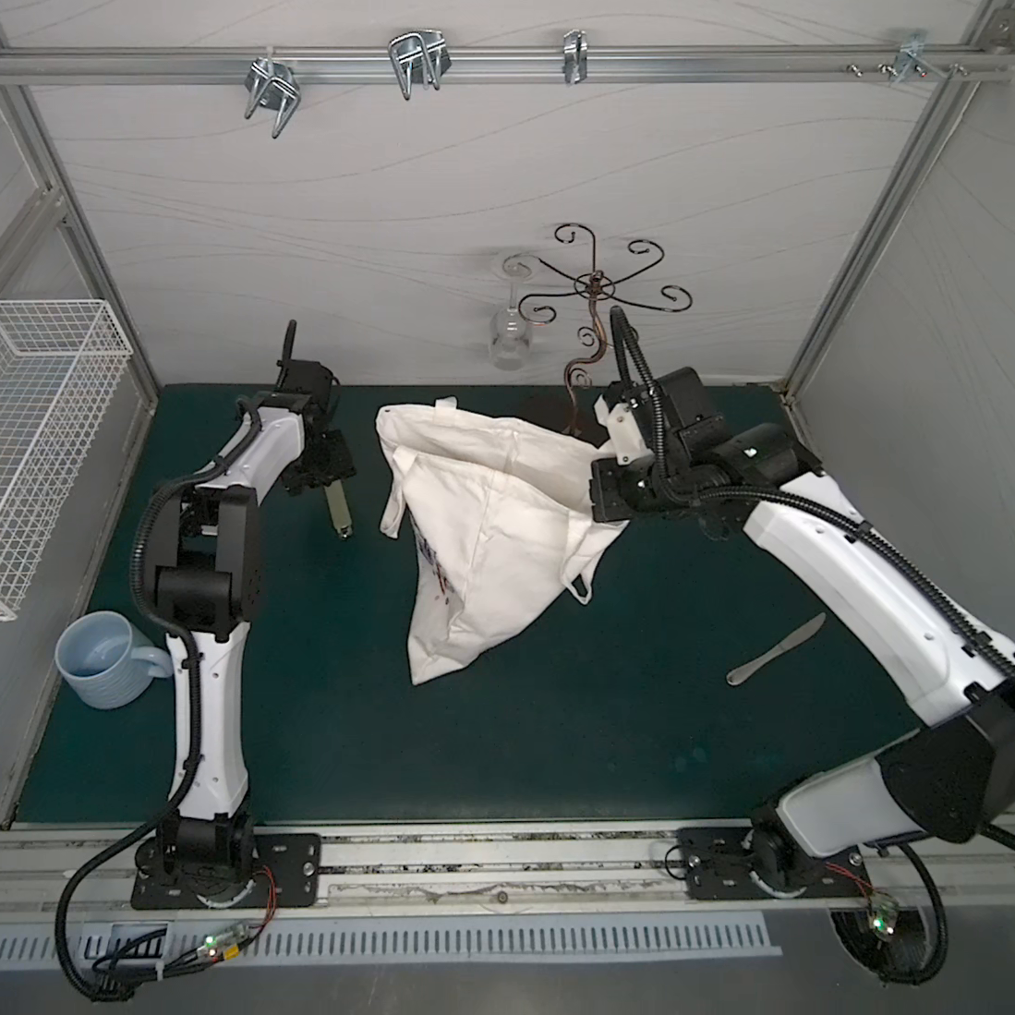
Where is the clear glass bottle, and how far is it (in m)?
(511, 346), 1.027 m
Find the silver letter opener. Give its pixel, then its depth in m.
(733, 677), 0.898 m
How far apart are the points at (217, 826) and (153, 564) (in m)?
0.262
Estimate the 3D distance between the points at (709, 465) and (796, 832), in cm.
38.3
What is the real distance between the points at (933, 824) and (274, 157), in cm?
99.6
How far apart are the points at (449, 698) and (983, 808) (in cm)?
58.2
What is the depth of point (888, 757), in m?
0.480
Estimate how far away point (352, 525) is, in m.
1.044
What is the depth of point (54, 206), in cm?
95.0
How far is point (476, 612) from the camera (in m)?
0.806
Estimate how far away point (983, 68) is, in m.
0.803
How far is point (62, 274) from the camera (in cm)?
100.3
